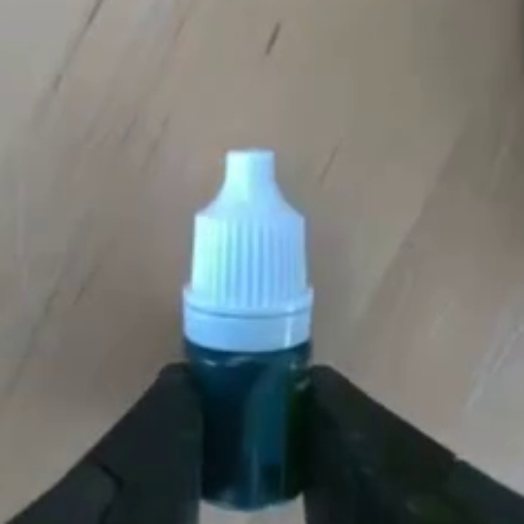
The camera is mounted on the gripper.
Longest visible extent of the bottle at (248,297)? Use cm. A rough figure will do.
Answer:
My estimate is 5 cm.
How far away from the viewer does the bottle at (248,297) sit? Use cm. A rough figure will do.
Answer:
The depth is 9 cm.
